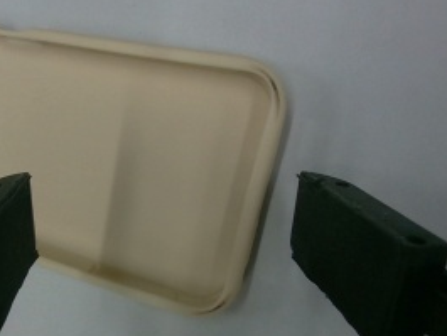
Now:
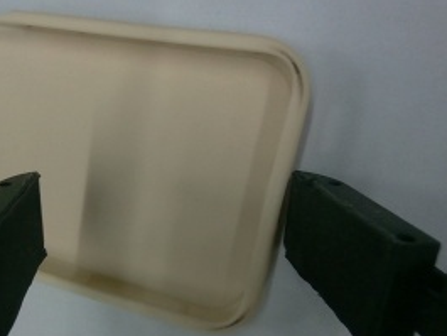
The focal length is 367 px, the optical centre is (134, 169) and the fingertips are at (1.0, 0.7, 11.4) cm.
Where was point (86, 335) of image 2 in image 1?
[90, 320]
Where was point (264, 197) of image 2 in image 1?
[244, 197]
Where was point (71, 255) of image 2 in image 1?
[78, 247]
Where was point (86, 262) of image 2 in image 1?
[91, 253]
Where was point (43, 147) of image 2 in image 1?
[52, 150]
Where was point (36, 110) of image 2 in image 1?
[48, 117]
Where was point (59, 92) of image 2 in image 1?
[69, 101]
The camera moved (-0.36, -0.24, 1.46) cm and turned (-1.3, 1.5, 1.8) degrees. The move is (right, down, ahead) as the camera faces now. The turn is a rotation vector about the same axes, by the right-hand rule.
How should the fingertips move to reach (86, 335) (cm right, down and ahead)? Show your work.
Match in image 1: (90, 320)
Lens distortion: small
Without the rotation = (90, 320) rotated by (1.3, -1.5, -1.8) degrees = (85, 312)
Parallax in y = 312 - 335 = -23 px
Pixels from centre = 312 - 169 = 143 px
Depth = (focal length * move down - pixels from centre * move ahead) / parallax = (367 * (-0.24) - 143 * 1.46) / (-23) = (-88.08 - 208.78) / (-23) = -296.86 / (-23) = 12.9 cm
Right of the camera = (x - centre x) * depth / focal length = (86 - 134) * 12.9 / 367 = -1.7 cm
Down from the camera = (y - centre y) * depth / focal length = (335 - 169) * 12.9 / 367 = 5.8 cm
From the fingertips = (right, down, depth) - fingertips = (-1.7, 5.8, 12.9) - (1.0, 0.7, 11.4) = (-2.7, 5.1, 1.5) cm
If I closed now, would that point be between the fingertips? no
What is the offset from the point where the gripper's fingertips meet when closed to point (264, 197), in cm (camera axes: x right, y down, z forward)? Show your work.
Match in image 1: (244, 197)
Lens distortion: small
Without the rotation = (244, 197) rotated by (1.3, -1.5, -1.8) degrees = (234, 185)
Parallax in x = 234 - 264 = -30 px
Pixels from centre = 234 - 134 = 100 px
Depth = (focal length * move right - pixels from centre * move ahead) / parallax = (367 * (-0.36) - 100 * 1.46) / (-30) = (-132.12 - 146) / (-30) = -278.12 / (-30) = 9.3 cm
Right of the camera = (x - centre x) * depth / focal length = (264 - 134) * 9.3 / 367 = 3.3 cm
Down from the camera = (y - centre y) * depth / focal length = (197 - 169) * 9.3 / 367 = 0.7 cm
From the fingertips = (right, down, depth) - fingertips = (3.3, 0.7, 9.3) - (1.0, 0.7, 11.4) = (2.3, 0.0, -2.1) cm
If I closed now, would that point be between the fingertips? maybe
